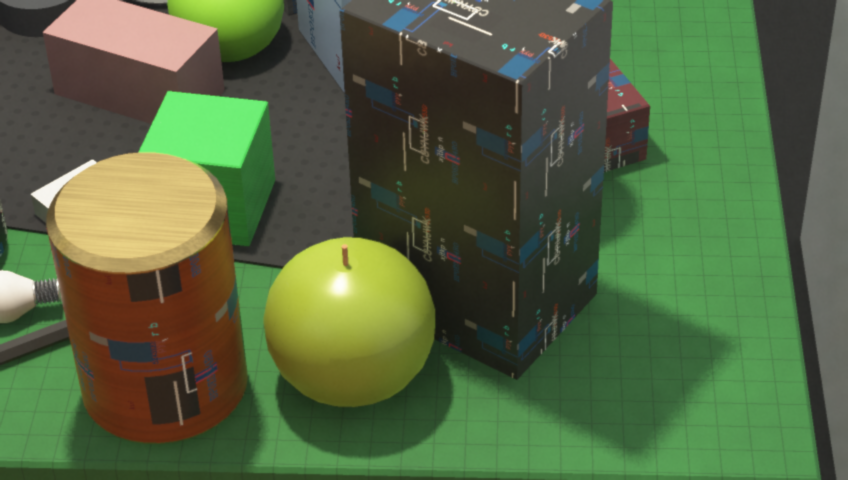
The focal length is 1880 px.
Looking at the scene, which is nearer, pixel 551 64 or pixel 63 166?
pixel 551 64

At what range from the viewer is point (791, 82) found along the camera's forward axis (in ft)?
7.650

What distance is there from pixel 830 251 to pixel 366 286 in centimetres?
120.4

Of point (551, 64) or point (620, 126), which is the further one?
point (620, 126)

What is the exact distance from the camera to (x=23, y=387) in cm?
84.6

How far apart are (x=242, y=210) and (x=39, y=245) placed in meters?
0.105

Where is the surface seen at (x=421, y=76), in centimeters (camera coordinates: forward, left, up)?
(76.3, 0.1, 6.6)

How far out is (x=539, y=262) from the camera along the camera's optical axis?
811mm

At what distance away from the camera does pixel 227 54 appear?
0.997 meters

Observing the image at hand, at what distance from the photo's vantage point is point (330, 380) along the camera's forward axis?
0.795 meters

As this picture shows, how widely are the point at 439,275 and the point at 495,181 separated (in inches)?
2.95

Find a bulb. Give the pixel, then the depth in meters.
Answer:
[24, 295], 0.866 meters

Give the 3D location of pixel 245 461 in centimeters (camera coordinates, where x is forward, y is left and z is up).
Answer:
(81.1, 7.7, -9.6)

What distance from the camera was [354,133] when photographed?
2.659 feet

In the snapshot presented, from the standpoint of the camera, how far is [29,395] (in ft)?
2.764

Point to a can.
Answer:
(150, 296)

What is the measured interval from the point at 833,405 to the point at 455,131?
3.932 ft

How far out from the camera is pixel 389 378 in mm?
801
